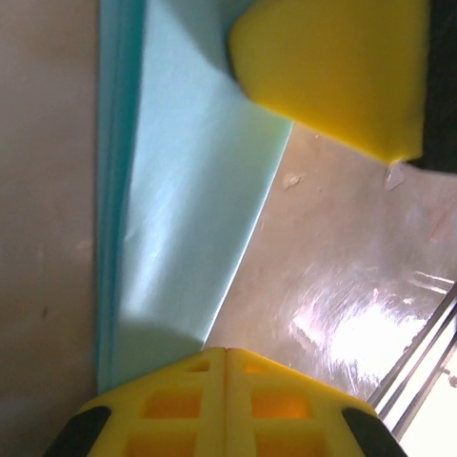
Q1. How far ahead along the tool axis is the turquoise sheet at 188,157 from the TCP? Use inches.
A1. 0.2 inches.

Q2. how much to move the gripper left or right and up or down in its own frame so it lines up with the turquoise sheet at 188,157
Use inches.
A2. Left by 0.3 inches, up by 2.0 inches.

